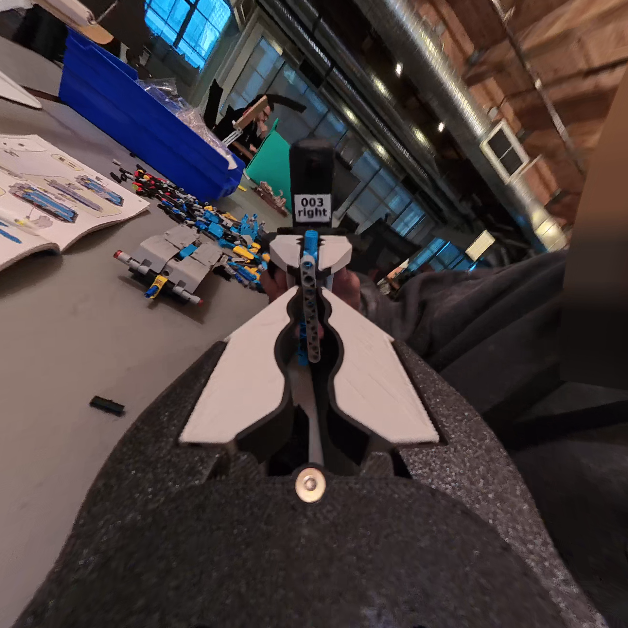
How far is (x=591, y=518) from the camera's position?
0.646ft

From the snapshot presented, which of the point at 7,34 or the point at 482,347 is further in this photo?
the point at 7,34

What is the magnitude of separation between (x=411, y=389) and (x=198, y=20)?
23.650ft

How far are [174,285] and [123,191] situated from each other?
0.659 ft

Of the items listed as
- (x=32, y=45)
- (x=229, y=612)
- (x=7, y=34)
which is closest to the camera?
(x=229, y=612)

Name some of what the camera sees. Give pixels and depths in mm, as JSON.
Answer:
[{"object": "grey-and-blue perforated beam assembly", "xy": [309, 305], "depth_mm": 145}, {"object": "bench", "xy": [85, 340], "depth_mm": 171}]

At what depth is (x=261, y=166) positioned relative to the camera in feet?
4.607

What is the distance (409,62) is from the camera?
9.971 feet

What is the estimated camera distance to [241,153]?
8.755 feet

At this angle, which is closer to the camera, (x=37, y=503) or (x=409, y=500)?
(x=409, y=500)

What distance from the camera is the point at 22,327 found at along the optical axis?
0.499 feet

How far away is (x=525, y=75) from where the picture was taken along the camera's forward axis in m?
3.027

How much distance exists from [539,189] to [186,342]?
215.65 inches

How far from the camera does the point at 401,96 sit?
4451mm

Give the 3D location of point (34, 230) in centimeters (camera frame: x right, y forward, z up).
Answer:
(-21.2, 20.0, 6.3)

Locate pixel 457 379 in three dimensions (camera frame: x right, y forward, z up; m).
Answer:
(0.178, 0.326, -0.081)

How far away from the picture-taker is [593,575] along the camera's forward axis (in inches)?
7.26

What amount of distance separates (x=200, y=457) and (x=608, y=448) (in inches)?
12.14
